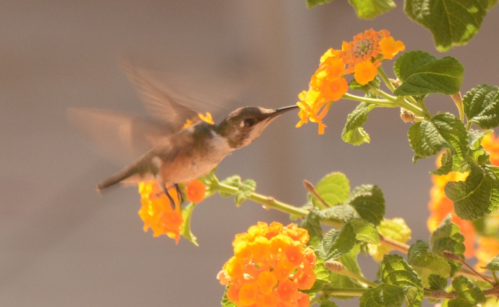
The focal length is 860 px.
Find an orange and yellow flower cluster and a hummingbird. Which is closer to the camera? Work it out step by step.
Orange and yellow flower cluster: at (342, 65), depth ≈ 29.9 cm
Hummingbird: at (169, 137), depth ≈ 38.6 cm
Depths: 29.9 < 38.6
Closer to the camera: orange and yellow flower cluster
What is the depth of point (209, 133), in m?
0.376
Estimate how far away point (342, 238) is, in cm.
30.7
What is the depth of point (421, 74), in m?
0.293
